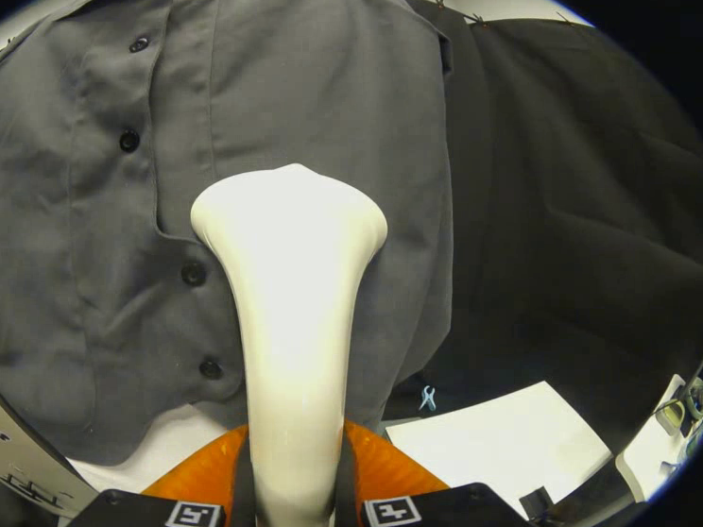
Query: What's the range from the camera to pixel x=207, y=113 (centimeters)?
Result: 16.9 centimeters
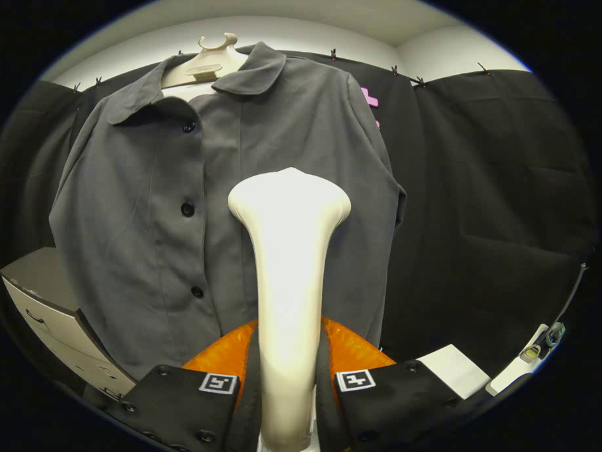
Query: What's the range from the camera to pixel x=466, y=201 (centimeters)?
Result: 67.7 centimeters
